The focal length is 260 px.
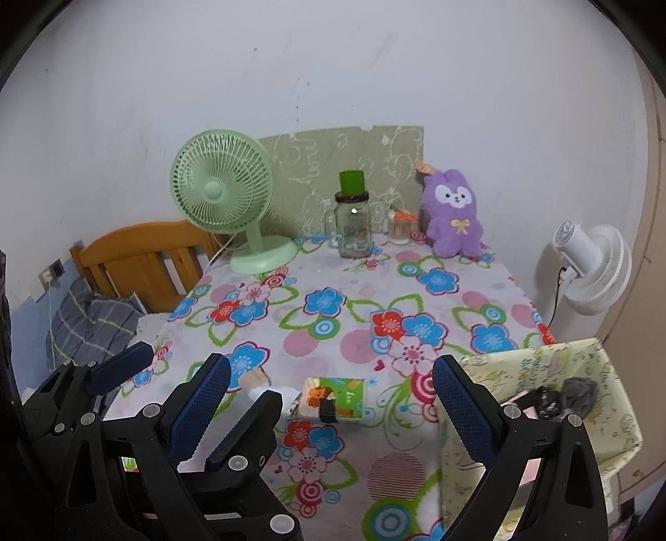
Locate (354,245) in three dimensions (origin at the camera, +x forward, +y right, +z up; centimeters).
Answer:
(54.0, 5.0, 8.5)

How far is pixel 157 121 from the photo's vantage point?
0.510m

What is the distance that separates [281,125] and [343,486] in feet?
2.280

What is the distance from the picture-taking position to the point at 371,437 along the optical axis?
241mm

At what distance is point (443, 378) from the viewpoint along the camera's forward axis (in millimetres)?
101

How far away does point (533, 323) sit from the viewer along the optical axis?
0.329 m

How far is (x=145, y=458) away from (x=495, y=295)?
506 mm

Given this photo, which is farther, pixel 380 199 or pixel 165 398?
pixel 380 199

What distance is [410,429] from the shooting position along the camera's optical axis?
241 millimetres

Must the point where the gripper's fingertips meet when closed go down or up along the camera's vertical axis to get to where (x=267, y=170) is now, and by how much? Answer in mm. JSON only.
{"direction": "up", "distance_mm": 243}

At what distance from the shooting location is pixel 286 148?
1.869 feet

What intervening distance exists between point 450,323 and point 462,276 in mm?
143

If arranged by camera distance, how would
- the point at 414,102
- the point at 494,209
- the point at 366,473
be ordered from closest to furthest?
the point at 366,473 < the point at 414,102 < the point at 494,209

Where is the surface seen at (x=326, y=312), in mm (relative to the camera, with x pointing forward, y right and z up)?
(426, -7, -45)

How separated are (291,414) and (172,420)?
0.724 feet

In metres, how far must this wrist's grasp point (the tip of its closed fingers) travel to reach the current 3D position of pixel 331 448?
0.173

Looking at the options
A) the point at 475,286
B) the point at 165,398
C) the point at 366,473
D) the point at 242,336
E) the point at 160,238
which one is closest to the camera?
the point at 366,473

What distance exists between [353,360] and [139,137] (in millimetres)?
870

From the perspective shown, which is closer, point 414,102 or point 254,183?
point 254,183

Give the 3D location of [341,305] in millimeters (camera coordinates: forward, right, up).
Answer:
(435, 18, -34)

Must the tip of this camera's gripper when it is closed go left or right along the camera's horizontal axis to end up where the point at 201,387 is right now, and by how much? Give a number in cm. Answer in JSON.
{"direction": "left", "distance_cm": 5.1}

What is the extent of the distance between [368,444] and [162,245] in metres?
0.829

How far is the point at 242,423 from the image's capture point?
0.288ft

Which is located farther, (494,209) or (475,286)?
(494,209)

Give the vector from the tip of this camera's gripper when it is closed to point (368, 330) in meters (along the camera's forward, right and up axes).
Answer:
(0.251, 0.056, -0.031)

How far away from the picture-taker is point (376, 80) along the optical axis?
452 millimetres

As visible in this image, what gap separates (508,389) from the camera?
0.673ft
